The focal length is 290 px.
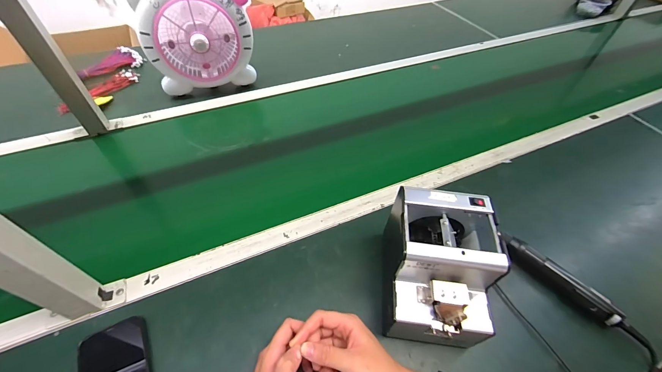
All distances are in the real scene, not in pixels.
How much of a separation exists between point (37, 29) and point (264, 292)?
1.960ft

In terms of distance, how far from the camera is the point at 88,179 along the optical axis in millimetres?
697

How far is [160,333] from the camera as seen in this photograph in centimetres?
42.1

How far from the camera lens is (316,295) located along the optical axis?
18.33 inches

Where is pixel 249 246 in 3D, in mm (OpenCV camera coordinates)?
(-141, 104, 510)

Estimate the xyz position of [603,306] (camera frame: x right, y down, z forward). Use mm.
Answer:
(411, 182, 445)

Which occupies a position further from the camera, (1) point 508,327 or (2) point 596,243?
(2) point 596,243

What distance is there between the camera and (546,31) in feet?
3.782

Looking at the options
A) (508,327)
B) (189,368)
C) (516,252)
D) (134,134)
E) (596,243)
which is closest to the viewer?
(189,368)

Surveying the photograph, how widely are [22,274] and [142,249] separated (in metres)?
0.663

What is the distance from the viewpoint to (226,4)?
68.5 centimetres

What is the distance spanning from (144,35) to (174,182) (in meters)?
0.471

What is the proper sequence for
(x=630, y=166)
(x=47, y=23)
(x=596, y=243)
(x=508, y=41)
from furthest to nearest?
(x=47, y=23)
(x=508, y=41)
(x=630, y=166)
(x=596, y=243)

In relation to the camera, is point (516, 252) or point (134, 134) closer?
point (516, 252)

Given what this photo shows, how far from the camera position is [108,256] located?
87.4 cm

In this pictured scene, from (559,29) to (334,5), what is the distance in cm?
171.5

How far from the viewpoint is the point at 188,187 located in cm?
103.2

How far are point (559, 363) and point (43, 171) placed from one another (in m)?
0.995

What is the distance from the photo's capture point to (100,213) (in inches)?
33.41

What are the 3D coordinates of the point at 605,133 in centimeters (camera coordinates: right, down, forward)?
(69.8, -13.4, 75.0)

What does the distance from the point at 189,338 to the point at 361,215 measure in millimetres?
335

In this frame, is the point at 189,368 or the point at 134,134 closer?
the point at 189,368

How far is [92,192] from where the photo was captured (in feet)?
2.677
